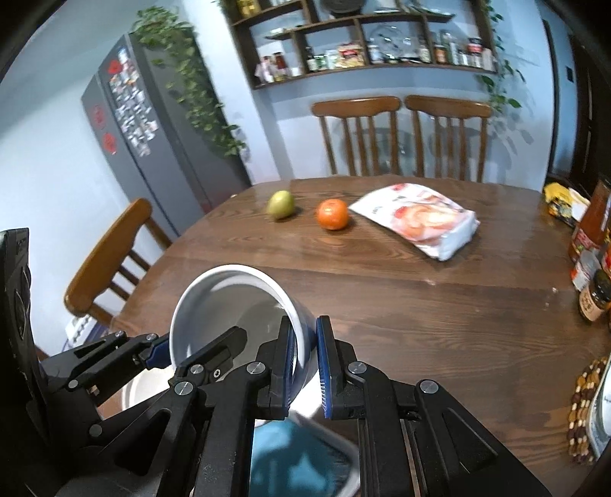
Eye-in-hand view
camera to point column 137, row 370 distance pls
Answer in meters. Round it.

The depth is 0.10 m.

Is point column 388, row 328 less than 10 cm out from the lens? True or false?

False.

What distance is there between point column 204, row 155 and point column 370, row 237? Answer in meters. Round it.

roughly 1.15 m

